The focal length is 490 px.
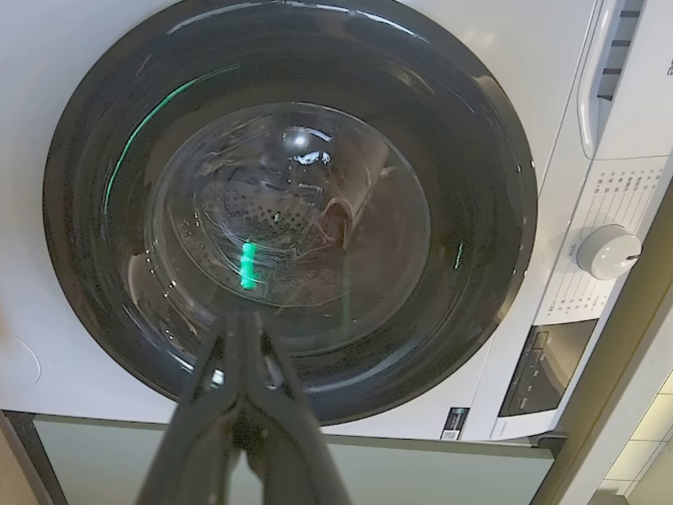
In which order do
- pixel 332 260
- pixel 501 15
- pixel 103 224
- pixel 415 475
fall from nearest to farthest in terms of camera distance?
pixel 501 15 → pixel 103 224 → pixel 332 260 → pixel 415 475

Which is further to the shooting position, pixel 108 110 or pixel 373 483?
pixel 373 483

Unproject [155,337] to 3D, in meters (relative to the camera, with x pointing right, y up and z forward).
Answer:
(-0.204, -0.097, 0.535)

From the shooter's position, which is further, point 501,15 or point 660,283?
point 660,283

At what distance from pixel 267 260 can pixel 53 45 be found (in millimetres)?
293

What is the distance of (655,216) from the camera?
1.762ft

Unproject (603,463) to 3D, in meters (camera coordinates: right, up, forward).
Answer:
(0.348, -0.278, 0.693)

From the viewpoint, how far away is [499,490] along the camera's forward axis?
0.756m

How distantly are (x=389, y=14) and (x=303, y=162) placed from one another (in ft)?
0.507

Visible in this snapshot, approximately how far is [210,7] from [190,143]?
128 mm

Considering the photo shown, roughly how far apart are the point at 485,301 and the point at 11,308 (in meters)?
0.549

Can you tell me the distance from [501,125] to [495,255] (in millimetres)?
127

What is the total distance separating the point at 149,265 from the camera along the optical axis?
0.509 metres

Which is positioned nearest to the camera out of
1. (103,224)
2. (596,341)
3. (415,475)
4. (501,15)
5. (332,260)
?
(501,15)

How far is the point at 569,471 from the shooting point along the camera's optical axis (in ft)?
2.357

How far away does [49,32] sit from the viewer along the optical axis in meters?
0.396

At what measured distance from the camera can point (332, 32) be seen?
1.256 ft

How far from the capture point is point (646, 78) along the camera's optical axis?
439 millimetres

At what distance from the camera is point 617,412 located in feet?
2.074

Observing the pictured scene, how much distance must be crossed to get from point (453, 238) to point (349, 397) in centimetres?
22.3

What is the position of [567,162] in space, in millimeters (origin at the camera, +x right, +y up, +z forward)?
(202, 80, 473)

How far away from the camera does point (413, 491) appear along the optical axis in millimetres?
765

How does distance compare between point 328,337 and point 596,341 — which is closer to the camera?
point 328,337
